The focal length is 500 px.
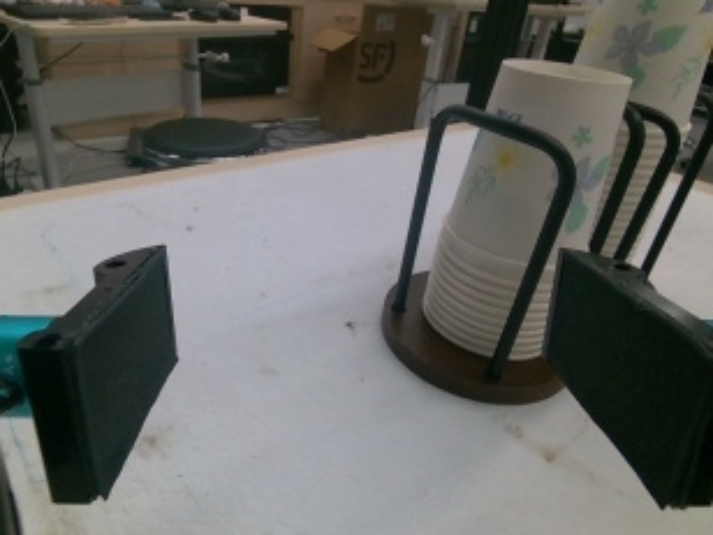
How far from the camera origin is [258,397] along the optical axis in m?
0.23

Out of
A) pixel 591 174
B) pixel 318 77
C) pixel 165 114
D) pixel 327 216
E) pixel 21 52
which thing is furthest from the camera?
pixel 318 77

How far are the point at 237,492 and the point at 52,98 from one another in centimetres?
180.6

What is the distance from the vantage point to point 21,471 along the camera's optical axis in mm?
180

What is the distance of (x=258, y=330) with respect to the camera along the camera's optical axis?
273mm

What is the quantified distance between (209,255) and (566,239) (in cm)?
21.8

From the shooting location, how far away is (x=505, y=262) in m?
0.23

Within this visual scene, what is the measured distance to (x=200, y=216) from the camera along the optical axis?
1.253 ft

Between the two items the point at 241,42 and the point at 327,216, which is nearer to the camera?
the point at 327,216

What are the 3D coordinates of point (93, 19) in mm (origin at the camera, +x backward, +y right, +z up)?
(-1285, -702, 663)

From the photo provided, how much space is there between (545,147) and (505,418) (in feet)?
0.41

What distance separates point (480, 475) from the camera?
211 mm

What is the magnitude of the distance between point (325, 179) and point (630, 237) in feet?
0.89

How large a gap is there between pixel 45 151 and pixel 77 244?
151.2cm

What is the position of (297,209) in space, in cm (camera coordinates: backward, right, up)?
(-41.4, -4.9, 4.8)

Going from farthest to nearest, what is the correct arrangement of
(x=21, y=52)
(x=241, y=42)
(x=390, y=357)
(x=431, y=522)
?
(x=241, y=42)
(x=21, y=52)
(x=390, y=357)
(x=431, y=522)

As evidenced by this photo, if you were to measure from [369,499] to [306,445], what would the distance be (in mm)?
34

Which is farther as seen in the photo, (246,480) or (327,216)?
(327,216)

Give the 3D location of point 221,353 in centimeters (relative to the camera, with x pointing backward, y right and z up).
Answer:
(-25.3, -7.0, -4.4)

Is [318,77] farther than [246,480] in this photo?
Yes

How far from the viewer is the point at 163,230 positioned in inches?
14.09

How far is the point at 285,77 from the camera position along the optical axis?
9.219ft

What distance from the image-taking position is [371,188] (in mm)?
472
